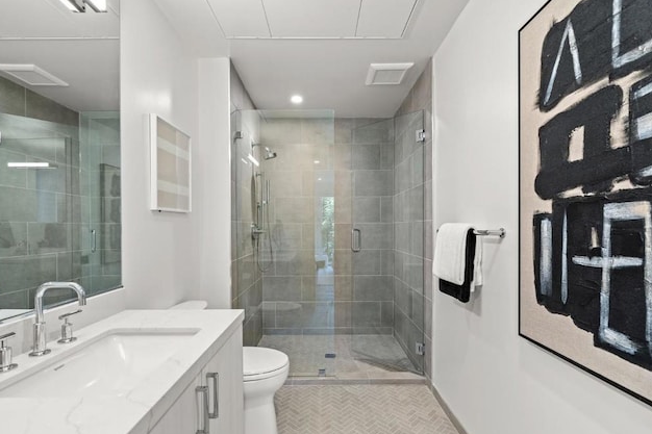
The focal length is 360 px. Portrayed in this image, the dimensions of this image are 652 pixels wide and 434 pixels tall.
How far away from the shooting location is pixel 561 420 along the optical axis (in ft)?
3.97

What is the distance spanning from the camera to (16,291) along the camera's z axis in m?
1.08

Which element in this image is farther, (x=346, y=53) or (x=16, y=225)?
(x=346, y=53)

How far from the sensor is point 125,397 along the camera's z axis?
0.79 metres

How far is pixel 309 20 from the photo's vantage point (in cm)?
213

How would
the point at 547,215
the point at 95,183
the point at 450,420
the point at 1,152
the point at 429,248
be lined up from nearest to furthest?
1. the point at 1,152
2. the point at 547,215
3. the point at 95,183
4. the point at 450,420
5. the point at 429,248

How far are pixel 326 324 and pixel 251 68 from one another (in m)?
2.20

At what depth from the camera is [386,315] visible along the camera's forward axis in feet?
12.6

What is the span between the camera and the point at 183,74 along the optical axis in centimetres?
240

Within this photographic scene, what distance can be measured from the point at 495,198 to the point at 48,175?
71.1 inches

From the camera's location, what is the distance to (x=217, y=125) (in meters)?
2.68

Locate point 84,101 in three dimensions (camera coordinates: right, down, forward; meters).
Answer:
(-0.95, -0.46, 1.41)

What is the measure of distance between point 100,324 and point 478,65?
2.14 m

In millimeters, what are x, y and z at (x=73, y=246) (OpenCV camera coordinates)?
(-964, 111, 1357)

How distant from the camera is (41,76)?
1.19 metres

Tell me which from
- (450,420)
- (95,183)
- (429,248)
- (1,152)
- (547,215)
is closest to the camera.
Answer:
(1,152)

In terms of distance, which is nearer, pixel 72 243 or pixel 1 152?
pixel 1 152

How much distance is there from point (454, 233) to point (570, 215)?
32.7 inches

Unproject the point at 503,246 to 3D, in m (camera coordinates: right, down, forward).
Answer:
(0.80, 0.13, 1.61)

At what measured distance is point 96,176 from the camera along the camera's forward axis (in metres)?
1.49

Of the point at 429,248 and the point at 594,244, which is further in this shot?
the point at 429,248

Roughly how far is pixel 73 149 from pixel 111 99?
377mm

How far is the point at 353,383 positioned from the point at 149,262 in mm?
1780
